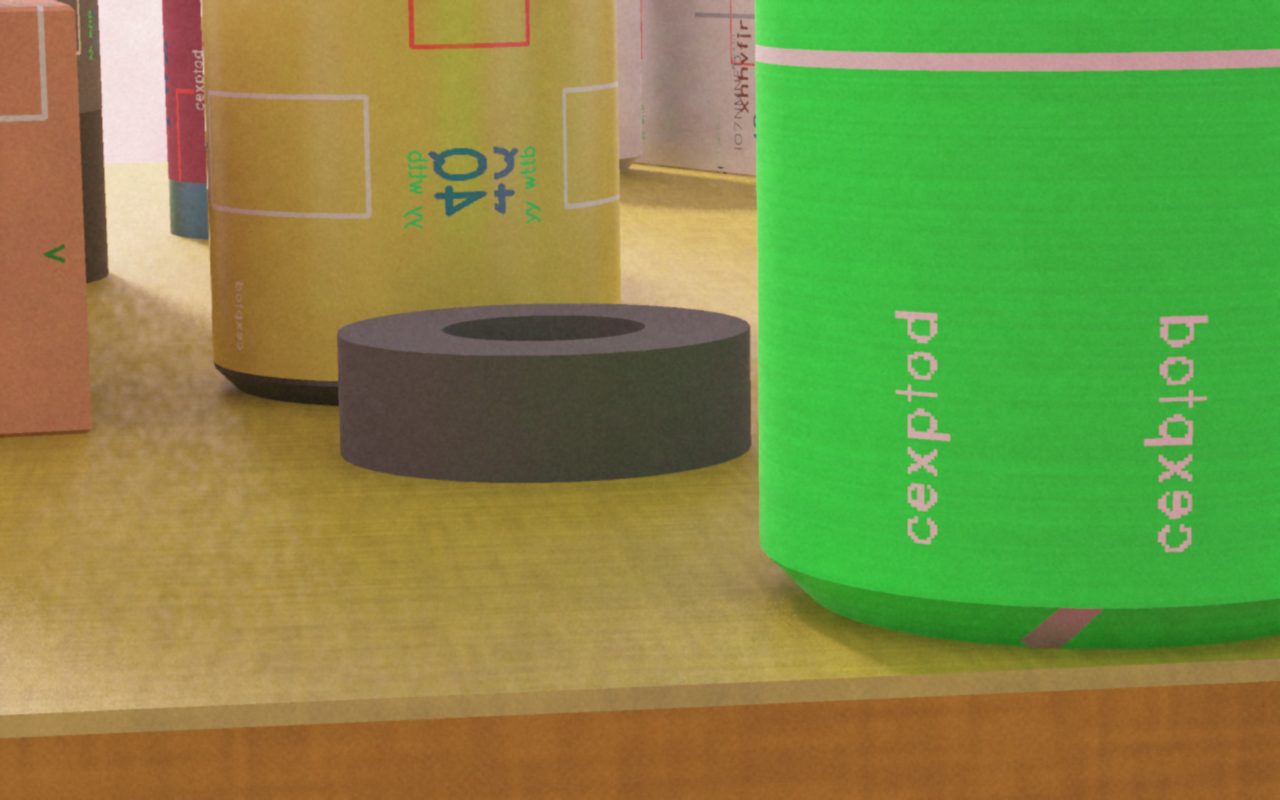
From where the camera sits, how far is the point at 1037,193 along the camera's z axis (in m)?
0.34

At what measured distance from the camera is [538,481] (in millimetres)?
464

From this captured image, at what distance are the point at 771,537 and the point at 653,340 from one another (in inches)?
4.11

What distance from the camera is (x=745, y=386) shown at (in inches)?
19.17

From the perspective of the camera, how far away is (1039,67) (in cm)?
33.9

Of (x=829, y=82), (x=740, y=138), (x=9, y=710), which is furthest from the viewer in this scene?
(x=740, y=138)

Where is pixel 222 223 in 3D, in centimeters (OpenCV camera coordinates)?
(-7.3, -3.1, 55.1)

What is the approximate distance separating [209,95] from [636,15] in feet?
1.62

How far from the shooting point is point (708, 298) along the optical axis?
2.270 ft

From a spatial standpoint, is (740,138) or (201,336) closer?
(201,336)

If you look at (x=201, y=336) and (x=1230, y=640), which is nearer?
(x=1230, y=640)

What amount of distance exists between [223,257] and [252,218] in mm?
13

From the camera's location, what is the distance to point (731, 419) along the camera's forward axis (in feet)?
1.58

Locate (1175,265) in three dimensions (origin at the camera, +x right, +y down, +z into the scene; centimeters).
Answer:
(5.8, -1.5, 34.1)

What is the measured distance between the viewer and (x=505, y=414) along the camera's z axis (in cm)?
46.3

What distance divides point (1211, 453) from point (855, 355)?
0.04 m

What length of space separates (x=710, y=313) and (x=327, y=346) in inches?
2.79

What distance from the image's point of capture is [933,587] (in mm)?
353

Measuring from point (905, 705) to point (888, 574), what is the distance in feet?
0.07

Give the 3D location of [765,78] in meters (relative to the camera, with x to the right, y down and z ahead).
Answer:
(0.015, -0.038, 0.369)

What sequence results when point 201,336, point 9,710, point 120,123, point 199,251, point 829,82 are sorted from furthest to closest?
point 120,123
point 199,251
point 201,336
point 829,82
point 9,710

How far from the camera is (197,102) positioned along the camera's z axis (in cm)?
83.6

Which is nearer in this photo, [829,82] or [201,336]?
[829,82]
